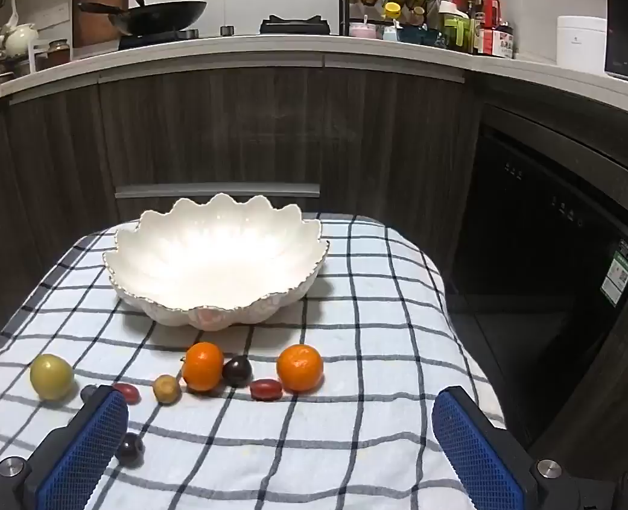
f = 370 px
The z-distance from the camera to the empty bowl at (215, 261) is 51.6 centimeters.
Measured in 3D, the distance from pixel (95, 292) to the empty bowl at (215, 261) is 17.5 centimeters.
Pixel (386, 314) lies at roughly 43.0 centimeters from the camera.
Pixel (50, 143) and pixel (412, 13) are 116.9 centimeters apart.
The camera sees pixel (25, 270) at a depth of 95.8 centimeters.
